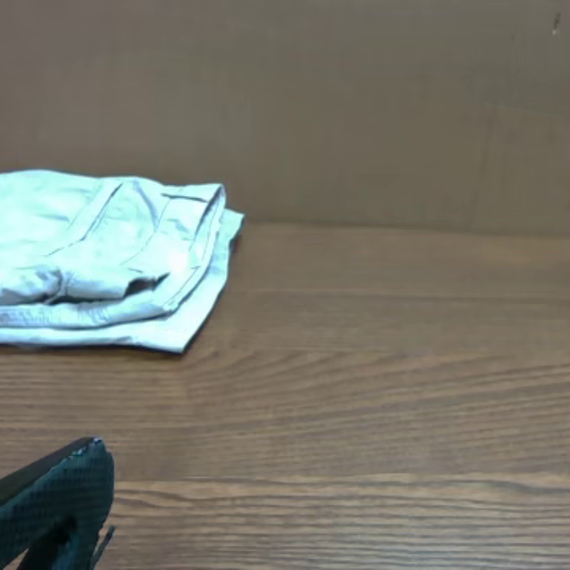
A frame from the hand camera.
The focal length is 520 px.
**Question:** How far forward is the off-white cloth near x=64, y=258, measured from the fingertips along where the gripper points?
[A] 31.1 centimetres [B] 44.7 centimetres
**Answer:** [A]

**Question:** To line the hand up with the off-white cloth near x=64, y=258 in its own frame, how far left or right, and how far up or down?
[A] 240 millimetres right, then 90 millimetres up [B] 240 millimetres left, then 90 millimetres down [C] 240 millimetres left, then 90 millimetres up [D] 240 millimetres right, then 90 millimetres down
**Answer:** [B]

